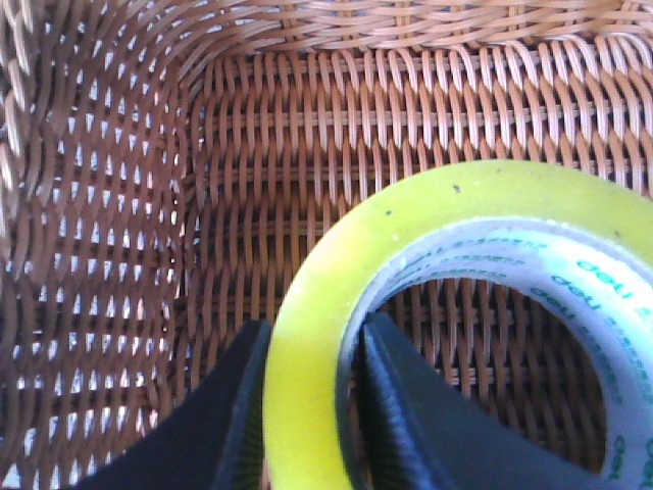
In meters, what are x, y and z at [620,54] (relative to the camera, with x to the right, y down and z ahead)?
(0.107, -0.061, 0.184)

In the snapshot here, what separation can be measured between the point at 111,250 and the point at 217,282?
3.8 cm

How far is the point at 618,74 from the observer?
0.18m

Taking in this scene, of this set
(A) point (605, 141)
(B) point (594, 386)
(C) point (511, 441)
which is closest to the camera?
(C) point (511, 441)

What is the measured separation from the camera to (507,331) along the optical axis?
0.534 ft

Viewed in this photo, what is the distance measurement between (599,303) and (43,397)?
0.14m

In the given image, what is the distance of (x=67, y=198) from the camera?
0.464ft

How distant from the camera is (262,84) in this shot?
19.6cm

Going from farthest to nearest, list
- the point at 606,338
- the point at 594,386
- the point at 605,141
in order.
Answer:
the point at 605,141
the point at 594,386
the point at 606,338

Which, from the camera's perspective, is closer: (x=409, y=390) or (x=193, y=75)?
(x=409, y=390)

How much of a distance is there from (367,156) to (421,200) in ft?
0.28

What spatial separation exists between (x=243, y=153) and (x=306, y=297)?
0.10 m

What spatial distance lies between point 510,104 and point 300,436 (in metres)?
0.15

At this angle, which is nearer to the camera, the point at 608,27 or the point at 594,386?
the point at 594,386

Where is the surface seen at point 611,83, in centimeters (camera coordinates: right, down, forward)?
(10.2, -5.0, 18.1)

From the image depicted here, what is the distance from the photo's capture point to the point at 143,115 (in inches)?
6.81

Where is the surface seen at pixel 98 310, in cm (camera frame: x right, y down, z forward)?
(-6.6, 2.6, 14.6)

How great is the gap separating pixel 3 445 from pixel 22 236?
0.05m

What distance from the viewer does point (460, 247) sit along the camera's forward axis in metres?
0.12

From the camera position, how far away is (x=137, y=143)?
0.17 meters

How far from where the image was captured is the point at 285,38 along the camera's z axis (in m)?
0.20

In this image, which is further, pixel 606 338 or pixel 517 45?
pixel 517 45

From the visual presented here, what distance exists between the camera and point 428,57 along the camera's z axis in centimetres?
19.2
